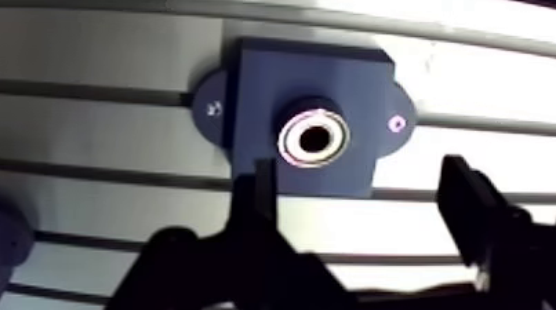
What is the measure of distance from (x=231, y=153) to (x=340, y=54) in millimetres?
74

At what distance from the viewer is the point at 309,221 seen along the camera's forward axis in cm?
31.6

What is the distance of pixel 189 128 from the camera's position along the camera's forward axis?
284 millimetres

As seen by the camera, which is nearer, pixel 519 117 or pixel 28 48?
pixel 28 48

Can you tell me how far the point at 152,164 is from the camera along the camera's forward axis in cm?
29.2

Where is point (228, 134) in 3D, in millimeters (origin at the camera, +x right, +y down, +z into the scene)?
(-26, -11, 274)

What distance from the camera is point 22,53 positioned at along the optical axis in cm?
25.7

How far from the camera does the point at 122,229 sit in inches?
12.25

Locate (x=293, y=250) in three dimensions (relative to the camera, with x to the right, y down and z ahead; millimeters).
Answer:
(3, 21, 118)

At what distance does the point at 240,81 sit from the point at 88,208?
0.424ft

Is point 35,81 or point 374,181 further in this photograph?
point 374,181

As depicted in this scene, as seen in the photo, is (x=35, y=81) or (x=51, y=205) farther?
(x=51, y=205)

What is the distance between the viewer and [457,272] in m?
0.347

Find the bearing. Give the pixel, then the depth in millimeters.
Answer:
(313, 138), 263 millimeters

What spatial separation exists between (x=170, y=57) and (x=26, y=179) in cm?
11.9

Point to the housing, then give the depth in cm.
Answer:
(286, 77), 24.9 cm

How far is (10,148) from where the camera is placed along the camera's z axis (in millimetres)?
282

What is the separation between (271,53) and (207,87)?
0.133ft

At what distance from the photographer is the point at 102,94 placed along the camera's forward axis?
0.275 metres
